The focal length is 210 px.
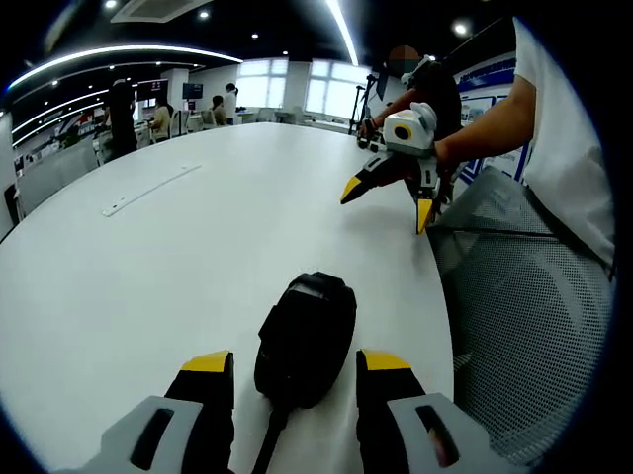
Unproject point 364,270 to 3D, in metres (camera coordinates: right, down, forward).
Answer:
(0.074, 0.025, 0.260)

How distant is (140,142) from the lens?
7.105ft

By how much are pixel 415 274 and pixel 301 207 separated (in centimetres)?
22.0

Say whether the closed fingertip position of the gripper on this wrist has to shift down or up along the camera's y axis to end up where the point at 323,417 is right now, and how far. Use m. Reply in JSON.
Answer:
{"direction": "down", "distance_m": 0.068}

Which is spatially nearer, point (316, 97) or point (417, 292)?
point (417, 292)

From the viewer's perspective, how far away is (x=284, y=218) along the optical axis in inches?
12.86

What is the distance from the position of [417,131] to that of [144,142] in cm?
370.1

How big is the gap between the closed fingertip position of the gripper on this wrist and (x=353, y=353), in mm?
75

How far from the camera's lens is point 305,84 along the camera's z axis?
4355mm

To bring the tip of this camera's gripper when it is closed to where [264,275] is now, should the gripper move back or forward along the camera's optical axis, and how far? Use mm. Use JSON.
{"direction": "forward", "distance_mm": 114}

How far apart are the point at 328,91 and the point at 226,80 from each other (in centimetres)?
305.7

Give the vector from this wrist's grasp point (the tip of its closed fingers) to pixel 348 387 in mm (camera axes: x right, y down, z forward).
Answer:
(31, 55, 28)

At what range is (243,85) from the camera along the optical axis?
179.33 inches

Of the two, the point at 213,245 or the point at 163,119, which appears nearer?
the point at 213,245

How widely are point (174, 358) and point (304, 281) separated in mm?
135

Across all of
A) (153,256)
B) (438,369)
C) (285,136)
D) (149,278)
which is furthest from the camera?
(285,136)

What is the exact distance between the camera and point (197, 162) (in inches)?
20.43

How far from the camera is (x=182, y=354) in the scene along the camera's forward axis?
14.0 cm

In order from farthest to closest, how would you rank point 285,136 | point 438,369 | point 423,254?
point 285,136
point 423,254
point 438,369

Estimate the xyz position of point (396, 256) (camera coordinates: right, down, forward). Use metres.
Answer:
(0.134, 0.009, 0.294)

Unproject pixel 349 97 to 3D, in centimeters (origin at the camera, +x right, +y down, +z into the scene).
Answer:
(111.6, -396.8, 427.8)

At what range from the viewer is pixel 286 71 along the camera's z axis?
13.821ft

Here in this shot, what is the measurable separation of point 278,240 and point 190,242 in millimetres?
122

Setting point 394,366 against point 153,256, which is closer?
point 394,366

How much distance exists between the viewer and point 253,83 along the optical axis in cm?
451.9

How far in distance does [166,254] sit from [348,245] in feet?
0.820

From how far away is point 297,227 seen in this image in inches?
12.31
